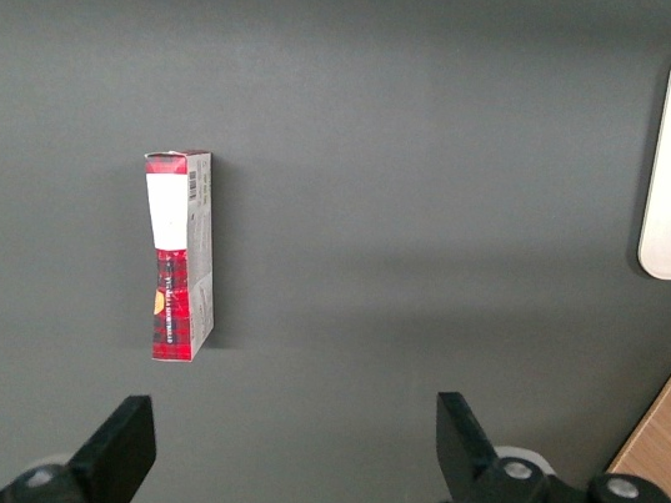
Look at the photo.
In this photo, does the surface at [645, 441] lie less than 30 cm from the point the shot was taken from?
No
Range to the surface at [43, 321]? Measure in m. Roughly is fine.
Around 0.55 m
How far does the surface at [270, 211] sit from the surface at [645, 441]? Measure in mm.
Around 514 mm
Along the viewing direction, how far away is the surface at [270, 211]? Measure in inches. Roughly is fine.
Around 21 in
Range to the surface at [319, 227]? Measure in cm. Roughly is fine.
Around 54 cm
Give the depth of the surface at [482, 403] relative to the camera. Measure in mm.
Around 607 mm
